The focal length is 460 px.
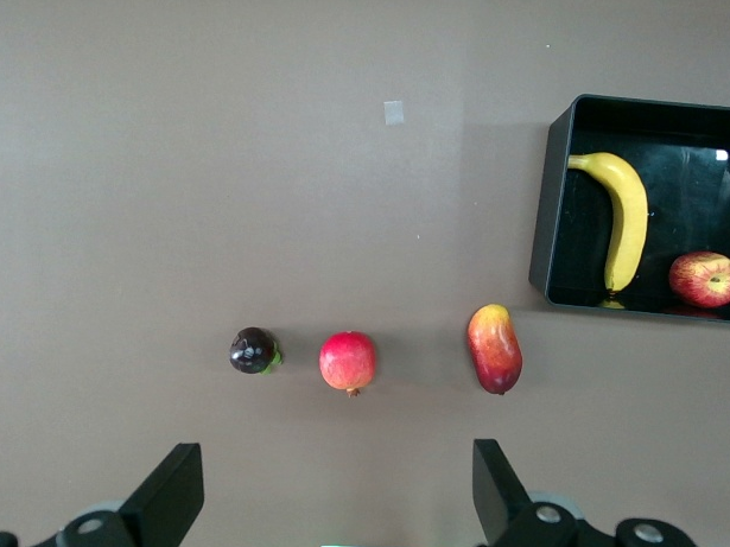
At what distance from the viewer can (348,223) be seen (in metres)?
0.632

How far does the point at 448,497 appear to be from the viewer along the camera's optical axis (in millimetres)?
679

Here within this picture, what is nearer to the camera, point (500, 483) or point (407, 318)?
point (500, 483)

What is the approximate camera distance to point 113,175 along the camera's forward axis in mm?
638

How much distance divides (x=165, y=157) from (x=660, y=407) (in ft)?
2.561

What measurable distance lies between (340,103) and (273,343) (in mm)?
336

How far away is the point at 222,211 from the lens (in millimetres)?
638

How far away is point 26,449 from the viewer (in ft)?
2.292

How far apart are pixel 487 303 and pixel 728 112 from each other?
0.347 meters

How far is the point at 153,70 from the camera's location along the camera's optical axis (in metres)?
0.618

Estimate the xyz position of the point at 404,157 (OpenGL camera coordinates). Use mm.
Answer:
(52, 156, -617)

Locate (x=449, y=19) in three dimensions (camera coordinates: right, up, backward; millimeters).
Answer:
(109, 329, -593)

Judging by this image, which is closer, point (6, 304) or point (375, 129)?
point (375, 129)

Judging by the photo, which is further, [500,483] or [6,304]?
[6,304]

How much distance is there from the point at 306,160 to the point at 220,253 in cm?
17.7

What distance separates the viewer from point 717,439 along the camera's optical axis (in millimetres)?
649

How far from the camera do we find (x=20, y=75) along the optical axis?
62.7cm

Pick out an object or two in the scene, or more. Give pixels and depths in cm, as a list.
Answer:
- box (541, 214): 60.0 cm
